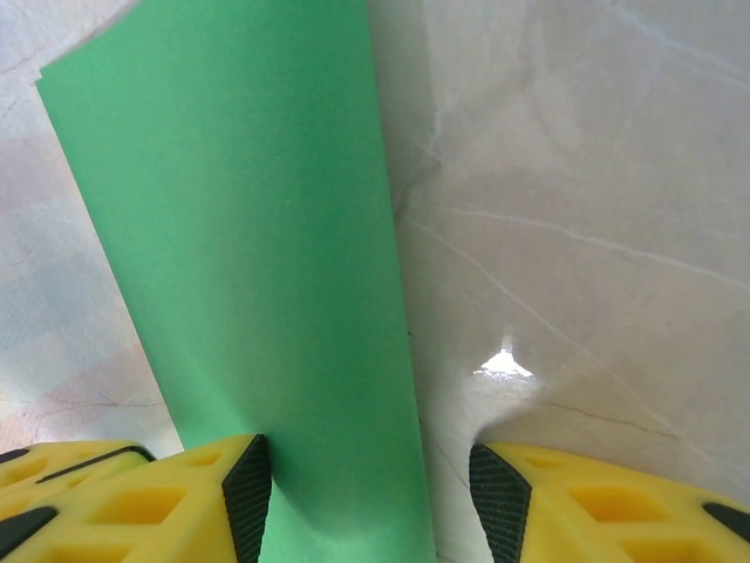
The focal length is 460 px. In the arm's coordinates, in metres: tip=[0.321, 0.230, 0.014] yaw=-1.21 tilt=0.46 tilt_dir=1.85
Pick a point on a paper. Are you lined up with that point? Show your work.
Paper: pixel (245, 235)
Spot straight below the gripper: (376, 456)
Offset right in the picture: about -0.025 m
Offset up in the picture: about 0.045 m
Picture right, in the arm's axes = (cos(yaw), sin(yaw)) = (cos(-1.21), sin(-1.21)) = (0.353, -0.936)
Picture up, in the arm's axes = (-sin(yaw), cos(yaw)) = (0.936, 0.353)
Move = offset right * picture right + offset up * picture up = -0.025 * (0.353, -0.936) + 0.045 * (0.936, 0.353) = (0.033, 0.039) m
Target = tip + move = (0.321, 0.230) + (0.033, 0.039) = (0.354, 0.269) m
Distance to move = sqrt(0.033^2 + 0.039^2) = 0.051 m
Lined up (within 0.02 m)? 0.051 >= 0.02, so no
